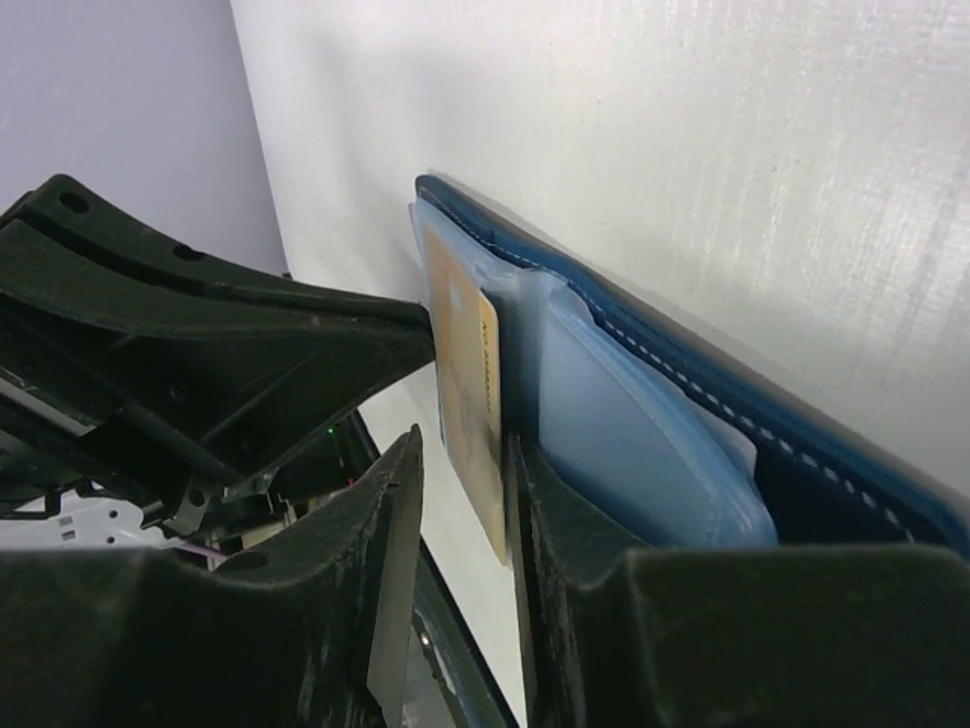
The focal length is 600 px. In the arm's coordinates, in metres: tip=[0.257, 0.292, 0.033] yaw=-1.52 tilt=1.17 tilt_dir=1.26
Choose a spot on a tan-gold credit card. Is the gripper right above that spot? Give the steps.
Tan-gold credit card: at (463, 311)
Where the gripper would land: (489, 438)
Gap right in the picture ≈ -0.014 m
Gap up in the picture ≈ 0.030 m
Picture right, in the arm's axes = (cos(yaw), sin(yaw)) = (cos(-1.52), sin(-1.52)) = (0.051, -0.999)
Picture up, in the arm's axes = (-sin(yaw), cos(yaw)) = (0.999, 0.051)
Move = gap right × picture right + gap up × picture up = -0.014 × (0.051, -0.999) + 0.030 × (0.999, 0.051) = (0.029, 0.016) m
Goal = tip + move = (0.257, 0.292) + (0.029, 0.016) = (0.286, 0.308) m
Distance to move = √(0.029² + 0.016²) = 0.033 m
Lined up (within 0.02 m)? 0.033 ≥ 0.02, so no
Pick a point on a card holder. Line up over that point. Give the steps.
Card holder: at (829, 489)
Where the gripper would land: (489, 438)
Gap right in the picture ≈ 0.077 m
Gap up in the picture ≈ 0.043 m (measured parallel to the ground, though from here the point appears below the landing spot)
Picture right, in the arm's axes = (cos(yaw), sin(yaw)) = (cos(-1.52), sin(-1.52)) = (0.051, -0.999)
Picture up, in the arm's axes = (-sin(yaw), cos(yaw)) = (0.999, 0.051)
Move = gap right × picture right + gap up × picture up = 0.077 × (0.051, -0.999) + 0.043 × (0.999, 0.051) = (0.047, -0.075) m
Goal = tip + move = (0.257, 0.292) + (0.047, -0.075) = (0.304, 0.217) m
Distance to move = √(0.047² + (-0.075)²) = 0.089 m
Lined up to begin with (within 0.02 m)? 0.089 ≥ 0.02, so no
